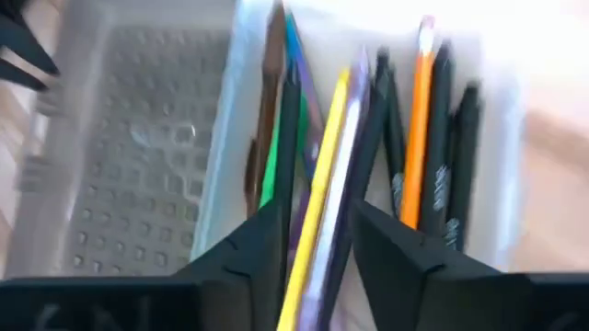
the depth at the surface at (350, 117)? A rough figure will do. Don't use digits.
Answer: One hundred forty-seven millimetres
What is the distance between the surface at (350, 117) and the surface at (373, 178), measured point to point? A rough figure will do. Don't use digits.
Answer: Thirty-four millimetres
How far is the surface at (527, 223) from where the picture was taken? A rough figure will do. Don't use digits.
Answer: One hundred thirty-five millimetres
